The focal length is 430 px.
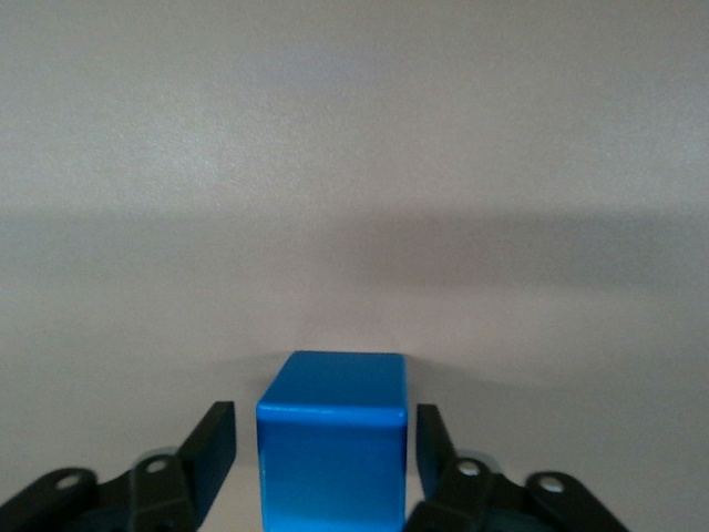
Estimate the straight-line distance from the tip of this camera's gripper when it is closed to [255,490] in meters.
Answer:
0.066

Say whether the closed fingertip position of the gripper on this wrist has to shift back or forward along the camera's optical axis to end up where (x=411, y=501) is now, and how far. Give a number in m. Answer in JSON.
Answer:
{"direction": "forward", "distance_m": 0.028}

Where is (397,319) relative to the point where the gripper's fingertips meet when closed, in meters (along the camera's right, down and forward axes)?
(0.027, -0.038, 0.013)

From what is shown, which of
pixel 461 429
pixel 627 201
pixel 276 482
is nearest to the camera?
pixel 276 482

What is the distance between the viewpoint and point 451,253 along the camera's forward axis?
0.558 ft

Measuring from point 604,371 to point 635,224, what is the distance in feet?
0.197

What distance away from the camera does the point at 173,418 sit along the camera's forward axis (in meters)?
0.194

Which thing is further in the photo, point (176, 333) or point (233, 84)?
point (176, 333)

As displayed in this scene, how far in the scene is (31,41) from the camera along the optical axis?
171mm

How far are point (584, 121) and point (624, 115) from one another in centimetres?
1.4

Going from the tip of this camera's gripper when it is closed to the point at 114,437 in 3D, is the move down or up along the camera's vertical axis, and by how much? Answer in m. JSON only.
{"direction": "down", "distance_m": 0.020}

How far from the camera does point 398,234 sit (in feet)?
0.560

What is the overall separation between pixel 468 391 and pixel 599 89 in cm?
12.7

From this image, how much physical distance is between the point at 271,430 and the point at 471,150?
123 millimetres

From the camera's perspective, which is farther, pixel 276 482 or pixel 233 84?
pixel 233 84

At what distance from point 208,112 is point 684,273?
0.642 feet

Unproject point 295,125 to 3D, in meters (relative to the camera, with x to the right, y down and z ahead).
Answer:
(-0.024, -0.055, 0.167)

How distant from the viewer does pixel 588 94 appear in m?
0.156

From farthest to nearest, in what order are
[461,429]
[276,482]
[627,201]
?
[461,429], [627,201], [276,482]

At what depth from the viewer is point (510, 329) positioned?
17.3 centimetres

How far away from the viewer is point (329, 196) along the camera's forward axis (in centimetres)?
17.1

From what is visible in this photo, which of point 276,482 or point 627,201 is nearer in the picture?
point 276,482

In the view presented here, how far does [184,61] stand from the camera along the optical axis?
0.167 m

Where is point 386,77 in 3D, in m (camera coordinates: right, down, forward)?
(0.011, -0.072, 0.161)

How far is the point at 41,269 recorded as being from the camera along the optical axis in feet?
0.616

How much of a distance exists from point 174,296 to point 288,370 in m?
0.063

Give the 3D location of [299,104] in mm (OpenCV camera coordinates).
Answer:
(-22, -63, 166)
